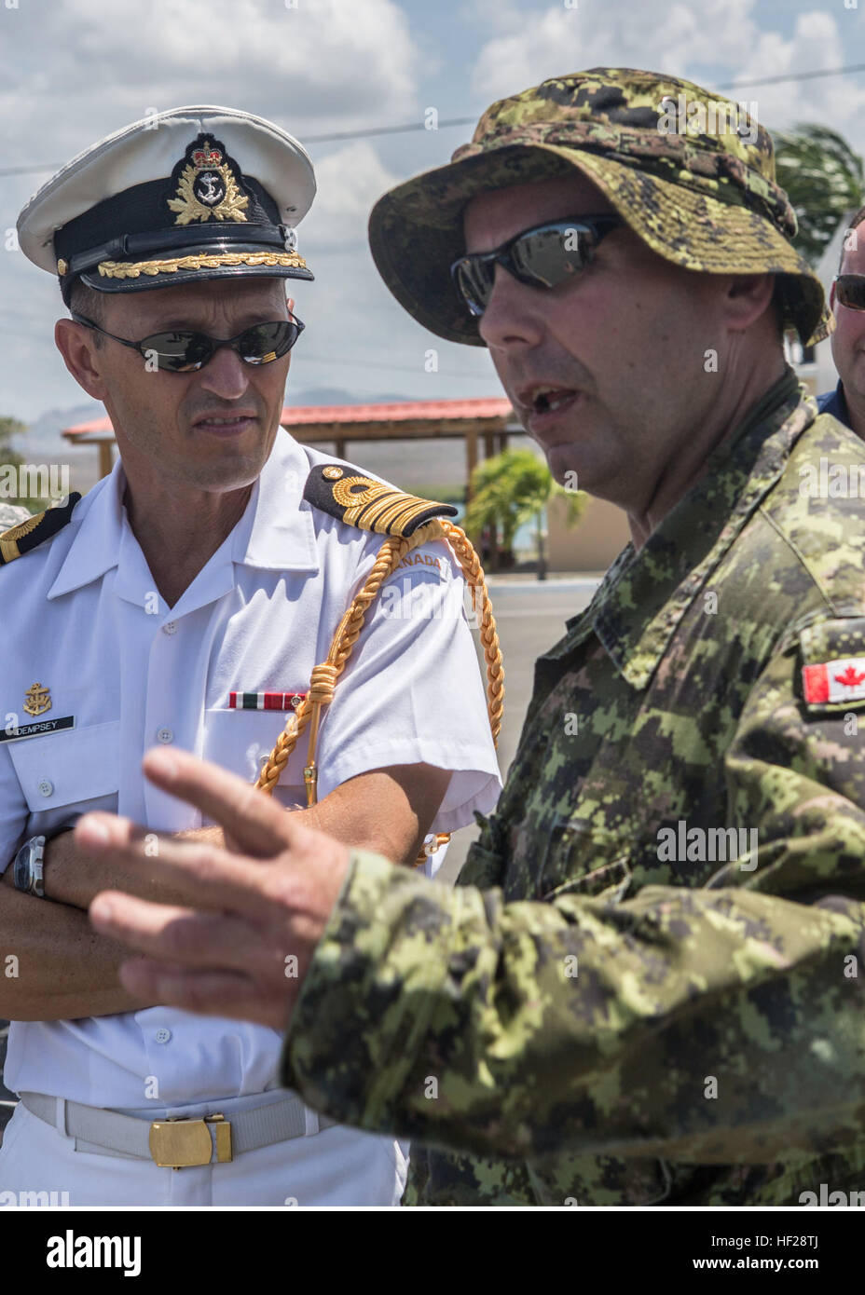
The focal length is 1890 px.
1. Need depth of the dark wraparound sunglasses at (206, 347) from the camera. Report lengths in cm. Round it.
approximately 149 centimeters
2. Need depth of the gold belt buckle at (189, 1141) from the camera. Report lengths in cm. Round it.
approximately 140 centimeters
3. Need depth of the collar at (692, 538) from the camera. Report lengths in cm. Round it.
approximately 113 centimeters
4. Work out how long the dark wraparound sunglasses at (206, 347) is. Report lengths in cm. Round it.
approximately 17 centimeters
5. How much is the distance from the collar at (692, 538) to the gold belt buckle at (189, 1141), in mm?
approximately 607 millimeters
